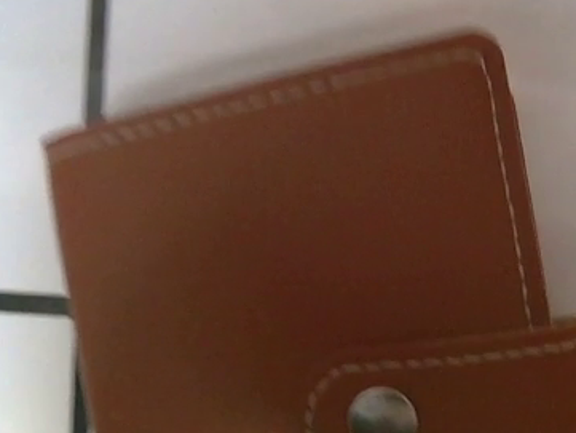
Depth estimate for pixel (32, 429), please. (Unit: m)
0.120

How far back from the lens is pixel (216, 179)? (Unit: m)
0.098

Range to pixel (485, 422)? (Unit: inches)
3.3

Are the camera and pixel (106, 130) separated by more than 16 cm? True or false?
False

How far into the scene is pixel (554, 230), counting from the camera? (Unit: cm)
10.3

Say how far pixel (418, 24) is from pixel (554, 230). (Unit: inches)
1.7

